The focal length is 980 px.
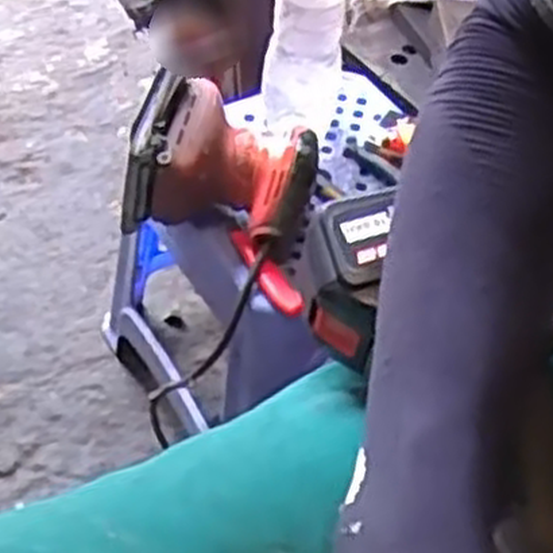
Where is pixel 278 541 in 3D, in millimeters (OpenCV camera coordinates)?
(1, 94, 372)

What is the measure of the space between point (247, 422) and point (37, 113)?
83.6 cm

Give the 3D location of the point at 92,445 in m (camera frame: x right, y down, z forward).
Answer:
(-0.163, 0.147, 0.912)

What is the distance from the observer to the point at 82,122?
3.828 ft

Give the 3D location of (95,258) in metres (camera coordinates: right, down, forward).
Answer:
(-0.186, -0.021, 1.027)

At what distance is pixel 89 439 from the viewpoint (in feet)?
2.995

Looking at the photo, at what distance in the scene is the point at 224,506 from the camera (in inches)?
14.92

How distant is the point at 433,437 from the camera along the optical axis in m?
0.321

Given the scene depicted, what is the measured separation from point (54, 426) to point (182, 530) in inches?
22.52

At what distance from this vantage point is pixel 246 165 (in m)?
0.700

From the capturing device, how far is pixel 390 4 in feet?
3.699

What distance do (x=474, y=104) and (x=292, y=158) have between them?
12.54 inches

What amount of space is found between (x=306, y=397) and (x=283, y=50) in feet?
1.275

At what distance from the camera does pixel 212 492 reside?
0.384 meters

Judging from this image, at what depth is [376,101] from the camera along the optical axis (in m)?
0.821

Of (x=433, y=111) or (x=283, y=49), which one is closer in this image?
(x=433, y=111)

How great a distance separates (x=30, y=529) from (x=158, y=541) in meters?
0.044

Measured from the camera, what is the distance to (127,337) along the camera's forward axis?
91.2 cm

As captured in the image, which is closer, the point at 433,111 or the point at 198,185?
the point at 433,111

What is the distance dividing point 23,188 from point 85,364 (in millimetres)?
250
